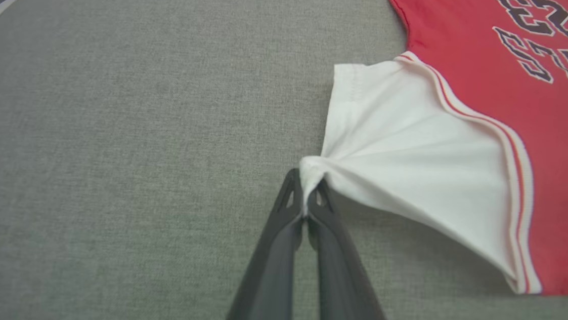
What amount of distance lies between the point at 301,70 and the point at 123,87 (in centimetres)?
11.8

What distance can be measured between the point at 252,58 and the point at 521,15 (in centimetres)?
25.6

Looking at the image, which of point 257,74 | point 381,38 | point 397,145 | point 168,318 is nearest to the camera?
point 168,318

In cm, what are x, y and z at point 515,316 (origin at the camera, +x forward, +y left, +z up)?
(11.4, -11.8, -8.0)

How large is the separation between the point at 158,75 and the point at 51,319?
0.14 metres

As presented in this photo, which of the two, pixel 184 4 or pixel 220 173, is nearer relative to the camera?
pixel 220 173

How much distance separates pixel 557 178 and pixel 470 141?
55 millimetres

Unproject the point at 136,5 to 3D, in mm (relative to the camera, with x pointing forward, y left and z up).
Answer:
(206, 124, 130)

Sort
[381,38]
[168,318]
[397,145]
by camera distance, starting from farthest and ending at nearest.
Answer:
1. [381,38]
2. [397,145]
3. [168,318]

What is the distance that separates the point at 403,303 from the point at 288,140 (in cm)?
10.4

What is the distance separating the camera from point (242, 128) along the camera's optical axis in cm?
15.0

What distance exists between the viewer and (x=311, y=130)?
15.1cm

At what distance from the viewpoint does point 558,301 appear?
116 millimetres

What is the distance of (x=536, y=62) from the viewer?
0.594 ft

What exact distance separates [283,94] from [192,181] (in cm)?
7.8

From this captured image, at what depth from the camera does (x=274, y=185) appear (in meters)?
0.14

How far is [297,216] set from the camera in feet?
0.26

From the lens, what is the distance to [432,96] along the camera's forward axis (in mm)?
155

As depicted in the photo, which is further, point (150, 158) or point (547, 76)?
point (547, 76)

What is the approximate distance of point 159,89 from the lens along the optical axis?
160 mm

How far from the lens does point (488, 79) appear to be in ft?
0.56

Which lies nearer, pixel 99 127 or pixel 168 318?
pixel 168 318

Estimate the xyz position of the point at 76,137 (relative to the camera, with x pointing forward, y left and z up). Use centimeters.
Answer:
(14.5, 12.1, 1.3)
